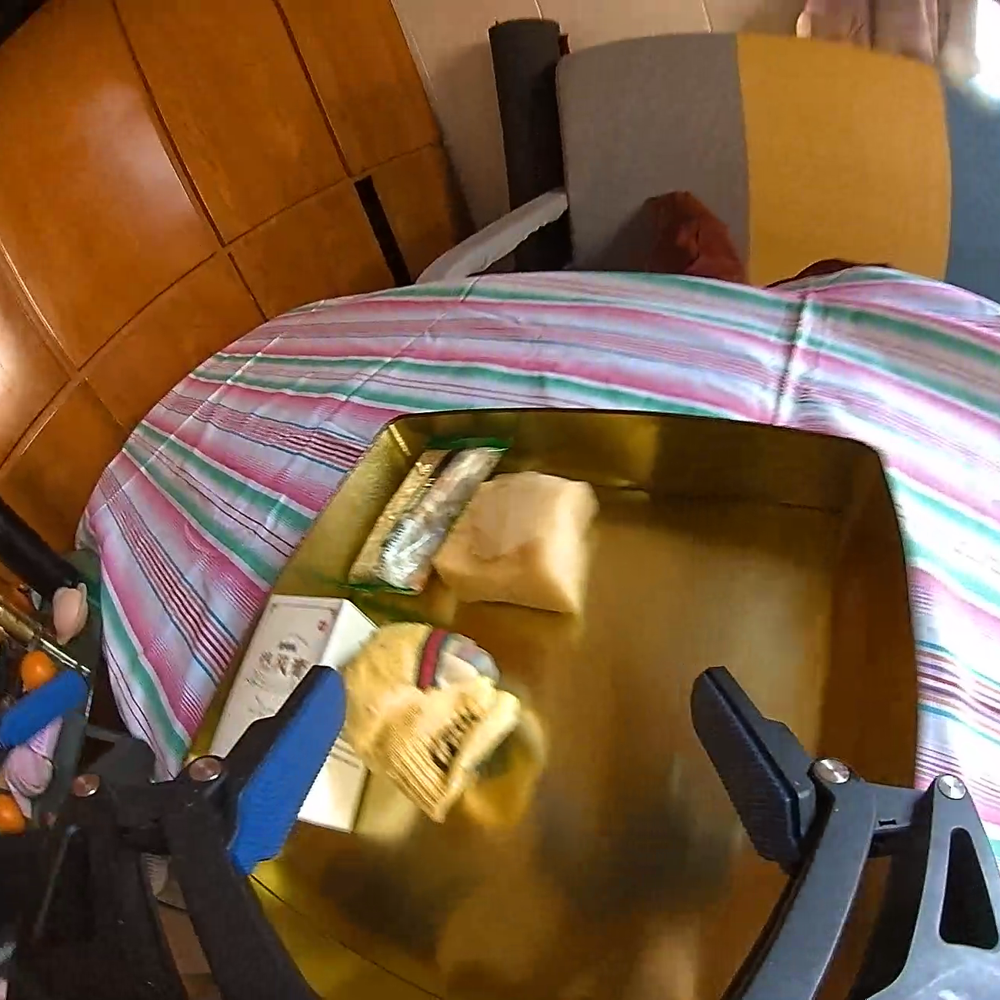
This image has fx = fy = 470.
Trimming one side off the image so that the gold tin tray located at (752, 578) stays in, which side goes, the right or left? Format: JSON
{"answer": "left"}
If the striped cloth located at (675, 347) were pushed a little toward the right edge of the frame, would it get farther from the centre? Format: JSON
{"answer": "yes"}
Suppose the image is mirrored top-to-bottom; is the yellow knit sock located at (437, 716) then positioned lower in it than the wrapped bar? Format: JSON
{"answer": "no"}
